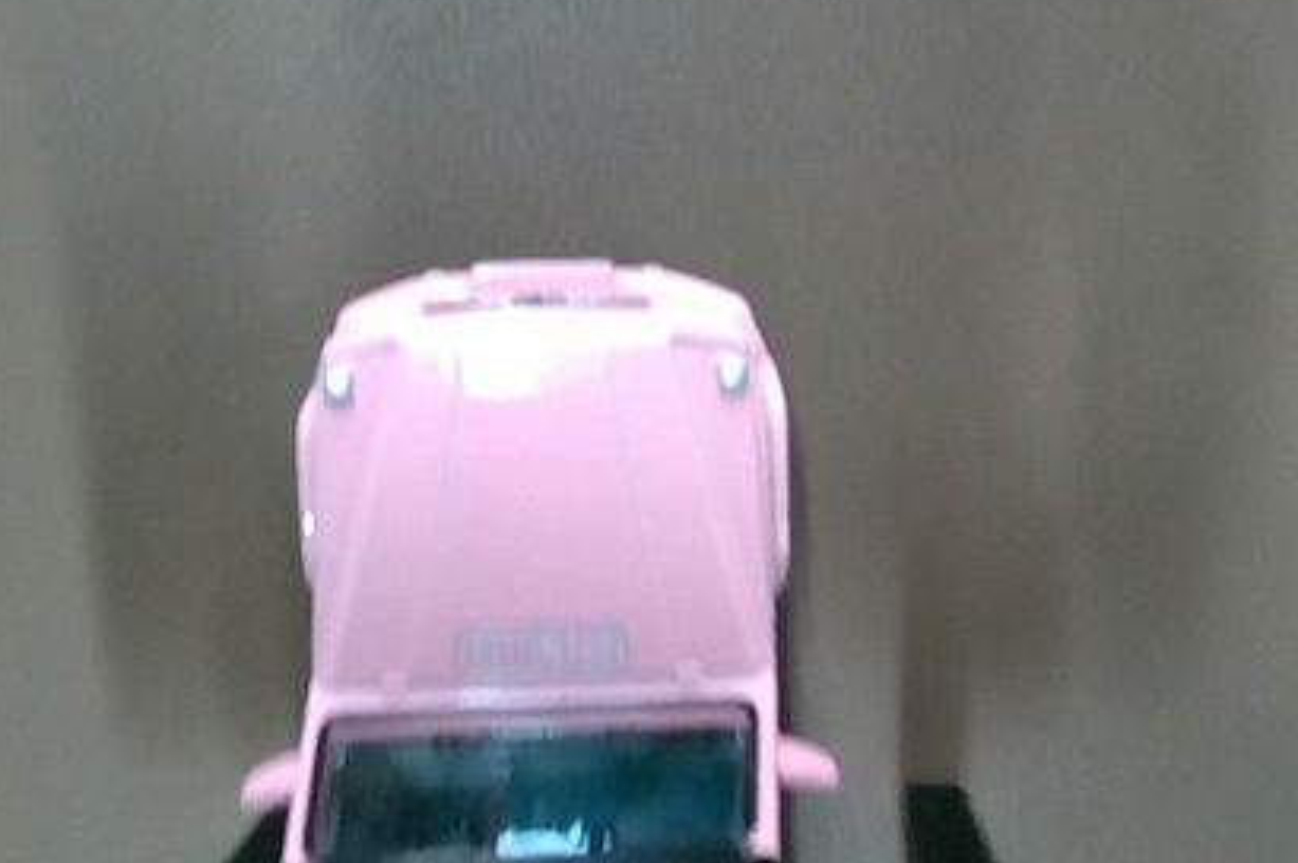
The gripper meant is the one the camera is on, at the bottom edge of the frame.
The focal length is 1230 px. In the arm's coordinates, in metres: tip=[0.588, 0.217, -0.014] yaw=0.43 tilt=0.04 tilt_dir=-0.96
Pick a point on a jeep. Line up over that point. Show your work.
Jeep: pixel (534, 518)
Where the gripper would land: (624, 837)
Gap right in the picture ≈ -0.005 m
Gap up in the picture ≈ 0.054 m
Picture right, in the arm's axes = (cos(yaw), sin(yaw)) = (cos(0.43), sin(0.43)) = (0.909, 0.417)
Picture up, in the arm's axes = (-sin(yaw), cos(yaw)) = (-0.417, 0.909)
Move = gap right × picture right + gap up × picture up = -0.005 × (0.909, 0.417) + 0.054 × (-0.417, 0.909) = (-0.027, 0.047) m
New position = tip + move = (0.588, 0.217) + (-0.027, 0.047) = (0.561, 0.264) m
Length of the move = √((-0.027)² + 0.047²) = 0.054 m
Lined up before moving (within 0.02 m)? 0.054 ≥ 0.02, so no
